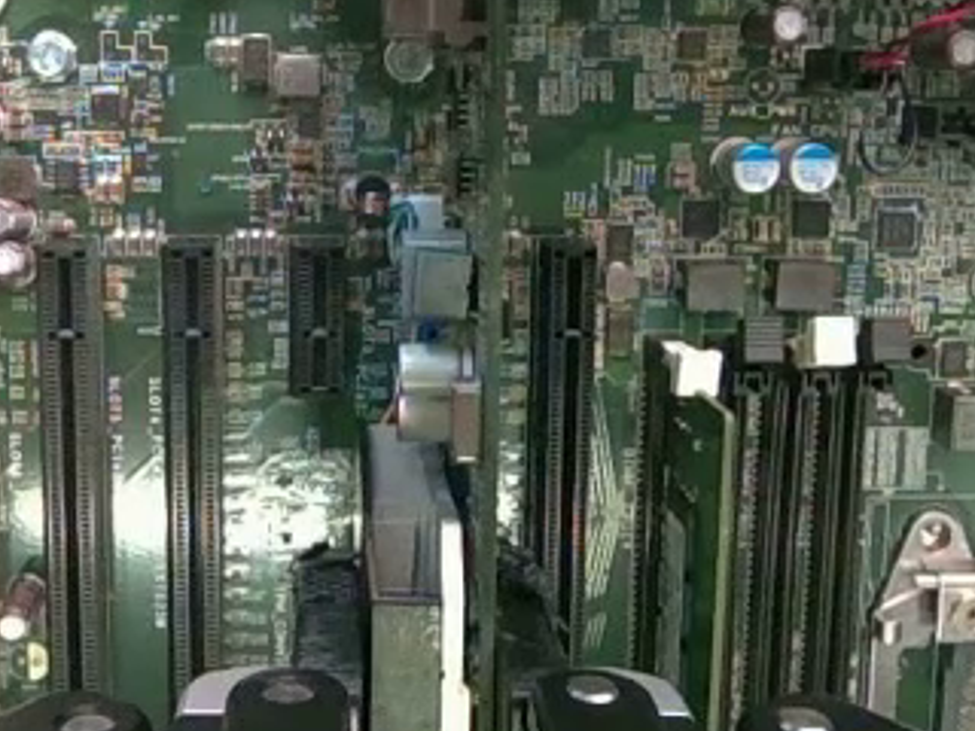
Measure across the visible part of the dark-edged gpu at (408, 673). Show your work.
True size ≈ 1.0 cm
Edges: (370, 673), (461, 673)
Size in the image = 461 - 370 = 91 px
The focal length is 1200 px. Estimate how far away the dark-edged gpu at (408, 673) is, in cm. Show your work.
Distance from the camera = focal length × true size / size in the image = 1200 × 1.0 / 91 = 13.2 cm
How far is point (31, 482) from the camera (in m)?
0.204
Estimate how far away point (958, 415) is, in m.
0.200
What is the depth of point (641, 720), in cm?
10.0
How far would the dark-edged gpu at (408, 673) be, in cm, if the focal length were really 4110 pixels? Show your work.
Distance from the camera = focal length × true size / size in the image = 4110 × 1.0 / 91 = 45.2 cm
